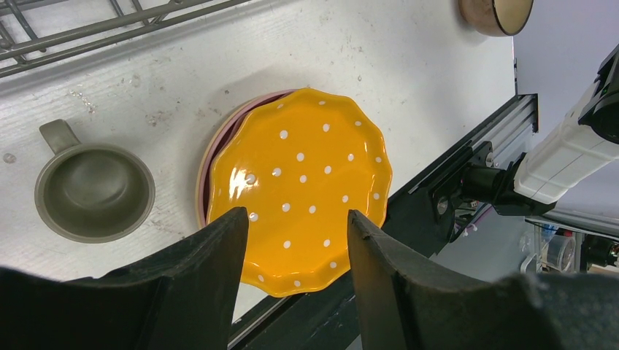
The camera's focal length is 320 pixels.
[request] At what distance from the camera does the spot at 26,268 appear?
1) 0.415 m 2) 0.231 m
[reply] 2
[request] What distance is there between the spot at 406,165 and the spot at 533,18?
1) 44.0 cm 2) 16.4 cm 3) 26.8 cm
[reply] 1
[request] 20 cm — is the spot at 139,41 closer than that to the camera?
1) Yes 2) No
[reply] 2
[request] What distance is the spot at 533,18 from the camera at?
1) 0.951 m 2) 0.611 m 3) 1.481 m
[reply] 2
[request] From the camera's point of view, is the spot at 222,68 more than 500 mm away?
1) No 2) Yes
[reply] 1
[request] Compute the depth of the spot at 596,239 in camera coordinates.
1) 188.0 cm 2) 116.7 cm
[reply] 2
